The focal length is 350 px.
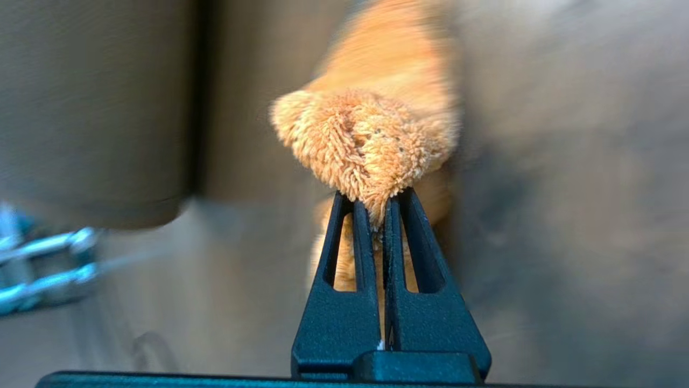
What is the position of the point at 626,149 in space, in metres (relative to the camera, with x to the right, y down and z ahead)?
(0.122, -0.021, 0.148)

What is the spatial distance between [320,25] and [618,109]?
0.581 feet

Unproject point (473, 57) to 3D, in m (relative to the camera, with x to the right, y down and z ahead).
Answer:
(0.066, -0.071, 0.175)

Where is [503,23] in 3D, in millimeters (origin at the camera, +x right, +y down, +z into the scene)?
(74, -81, 160)

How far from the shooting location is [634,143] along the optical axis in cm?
14.5

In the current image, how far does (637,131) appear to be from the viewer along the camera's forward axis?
0.143m

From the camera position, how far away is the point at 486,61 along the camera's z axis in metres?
0.172

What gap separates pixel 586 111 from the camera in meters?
0.153

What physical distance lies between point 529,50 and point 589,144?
0.051 metres

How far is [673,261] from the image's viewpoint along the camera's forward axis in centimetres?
15.3

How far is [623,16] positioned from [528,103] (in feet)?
0.153

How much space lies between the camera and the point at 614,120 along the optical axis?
0.147 meters

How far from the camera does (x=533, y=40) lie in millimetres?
155

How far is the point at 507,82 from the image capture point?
170mm

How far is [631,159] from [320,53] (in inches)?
7.45

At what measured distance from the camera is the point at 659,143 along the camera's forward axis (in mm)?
140
